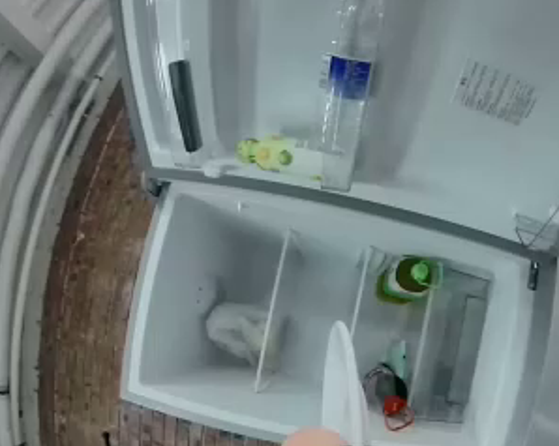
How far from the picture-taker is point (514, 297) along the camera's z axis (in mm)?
432

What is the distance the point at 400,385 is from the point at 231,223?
1.998ft

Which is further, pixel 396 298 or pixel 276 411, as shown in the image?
pixel 396 298

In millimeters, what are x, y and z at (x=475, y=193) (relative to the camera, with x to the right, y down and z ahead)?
(292, -63, 378)

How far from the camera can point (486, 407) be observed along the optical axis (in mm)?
386

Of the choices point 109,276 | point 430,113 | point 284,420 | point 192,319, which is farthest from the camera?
point 109,276

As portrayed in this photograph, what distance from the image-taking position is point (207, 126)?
0.45 m

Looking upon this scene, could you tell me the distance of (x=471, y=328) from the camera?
0.52 metres

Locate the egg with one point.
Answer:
(308, 443)

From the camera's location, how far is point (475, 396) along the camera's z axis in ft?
1.45

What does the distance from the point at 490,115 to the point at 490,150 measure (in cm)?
5.1

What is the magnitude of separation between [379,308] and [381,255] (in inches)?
9.51

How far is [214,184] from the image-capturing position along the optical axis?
55.2 centimetres

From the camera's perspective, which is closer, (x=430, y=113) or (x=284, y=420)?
(x=430, y=113)

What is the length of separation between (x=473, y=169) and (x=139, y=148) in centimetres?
56.5

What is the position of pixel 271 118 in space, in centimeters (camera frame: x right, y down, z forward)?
(-1.5, -14.9, 43.1)

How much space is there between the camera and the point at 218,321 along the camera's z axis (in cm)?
74.4

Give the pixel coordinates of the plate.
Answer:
(342, 405)

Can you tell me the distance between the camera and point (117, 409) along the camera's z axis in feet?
3.58
